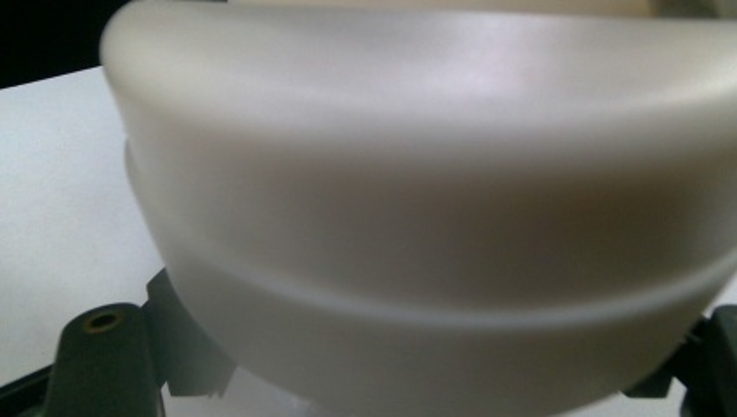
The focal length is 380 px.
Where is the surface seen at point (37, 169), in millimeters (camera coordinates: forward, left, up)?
(224, 197, 23)

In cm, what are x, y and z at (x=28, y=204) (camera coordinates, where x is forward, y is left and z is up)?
(19.8, 17.9, 0.2)

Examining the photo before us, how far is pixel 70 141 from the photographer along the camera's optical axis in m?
0.250

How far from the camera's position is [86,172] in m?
0.222

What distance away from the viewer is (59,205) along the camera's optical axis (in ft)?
0.649

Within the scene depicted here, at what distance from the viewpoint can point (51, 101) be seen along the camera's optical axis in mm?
300

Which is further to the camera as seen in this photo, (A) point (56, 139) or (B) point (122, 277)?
(A) point (56, 139)

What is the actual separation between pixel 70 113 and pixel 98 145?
0.064 metres

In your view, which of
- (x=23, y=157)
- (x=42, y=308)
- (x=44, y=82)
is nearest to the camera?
(x=42, y=308)

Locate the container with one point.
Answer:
(418,218)

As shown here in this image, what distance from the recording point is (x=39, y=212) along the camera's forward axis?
0.193 m

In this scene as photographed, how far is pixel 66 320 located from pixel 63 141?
0.530 feet

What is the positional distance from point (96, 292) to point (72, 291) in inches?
0.41

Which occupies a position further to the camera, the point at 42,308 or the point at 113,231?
the point at 113,231

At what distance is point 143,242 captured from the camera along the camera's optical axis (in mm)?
178

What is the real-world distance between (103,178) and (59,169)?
3.2 cm

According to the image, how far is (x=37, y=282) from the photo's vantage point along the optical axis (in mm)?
159

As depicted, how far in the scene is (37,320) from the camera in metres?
0.145
